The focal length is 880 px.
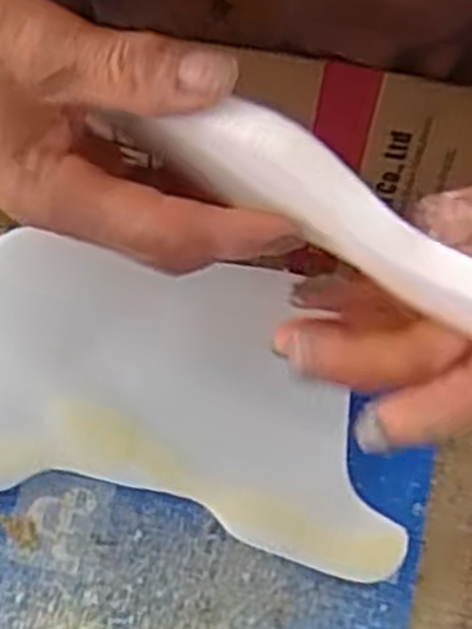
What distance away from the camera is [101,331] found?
0.432 meters

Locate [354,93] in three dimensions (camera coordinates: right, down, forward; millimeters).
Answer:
(60, -112, 446)

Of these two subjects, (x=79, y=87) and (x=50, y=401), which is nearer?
(x=79, y=87)

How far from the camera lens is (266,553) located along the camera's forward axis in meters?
0.426

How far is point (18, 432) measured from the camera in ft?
1.367

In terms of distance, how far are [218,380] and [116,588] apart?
0.111m

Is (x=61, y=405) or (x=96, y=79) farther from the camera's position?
(x=61, y=405)

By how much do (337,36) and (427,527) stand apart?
0.782ft

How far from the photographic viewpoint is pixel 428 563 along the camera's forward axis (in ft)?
1.410

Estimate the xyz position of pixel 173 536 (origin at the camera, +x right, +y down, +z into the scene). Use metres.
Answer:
(-0.031, 0.108, 0.428)

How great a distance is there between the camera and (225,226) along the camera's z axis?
0.280 m

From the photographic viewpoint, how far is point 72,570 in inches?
16.65

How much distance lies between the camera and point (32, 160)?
278mm

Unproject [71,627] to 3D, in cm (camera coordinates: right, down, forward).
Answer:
(-7.8, 14.9, 41.8)

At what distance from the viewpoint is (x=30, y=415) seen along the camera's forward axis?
1.376 feet

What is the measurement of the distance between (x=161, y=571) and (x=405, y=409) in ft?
0.677

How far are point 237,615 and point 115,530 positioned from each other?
71 millimetres

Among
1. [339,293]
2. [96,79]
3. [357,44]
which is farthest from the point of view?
[357,44]

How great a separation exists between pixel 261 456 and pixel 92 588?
10.3 centimetres

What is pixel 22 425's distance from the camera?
41.8cm

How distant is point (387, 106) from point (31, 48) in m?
0.230

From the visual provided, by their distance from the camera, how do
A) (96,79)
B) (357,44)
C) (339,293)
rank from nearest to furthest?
(96,79)
(339,293)
(357,44)

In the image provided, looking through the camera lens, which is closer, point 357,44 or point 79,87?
point 79,87
